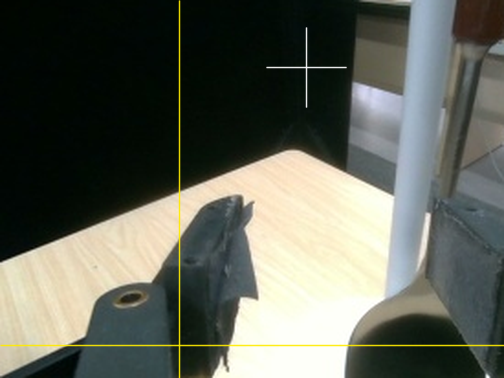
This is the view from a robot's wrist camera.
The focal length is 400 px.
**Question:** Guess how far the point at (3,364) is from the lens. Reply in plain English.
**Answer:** The estimated depth of the point at (3,364) from the camera is 0.4 m.

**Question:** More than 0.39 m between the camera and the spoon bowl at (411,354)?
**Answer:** No

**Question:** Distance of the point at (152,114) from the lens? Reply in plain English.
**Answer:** In camera coordinates, the point at (152,114) has a depth of 1.3 m.

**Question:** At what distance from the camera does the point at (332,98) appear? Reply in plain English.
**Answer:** The camera sees the point at (332,98) at a depth of 1.6 m.

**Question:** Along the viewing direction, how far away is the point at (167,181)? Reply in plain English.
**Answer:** The point at (167,181) sits 1.4 m from the camera.

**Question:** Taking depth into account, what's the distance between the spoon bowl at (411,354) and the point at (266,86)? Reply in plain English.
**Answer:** Going straight from the spoon bowl at (411,354) to the point at (266,86) covers 1.4 m.

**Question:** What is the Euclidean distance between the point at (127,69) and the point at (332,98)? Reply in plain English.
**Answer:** The point at (127,69) and the point at (332,98) sit about 0.8 m from each other.

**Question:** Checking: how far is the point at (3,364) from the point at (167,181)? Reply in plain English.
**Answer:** From the point at (3,364) to the point at (167,181) it is 1.0 m.

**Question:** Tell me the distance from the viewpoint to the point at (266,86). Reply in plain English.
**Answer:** The distance between the lens and the point at (266,86) is 1.5 m.

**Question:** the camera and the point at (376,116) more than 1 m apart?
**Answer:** Yes

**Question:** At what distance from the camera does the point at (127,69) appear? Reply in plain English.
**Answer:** The distance from the camera to the point at (127,69) is 1.2 m.

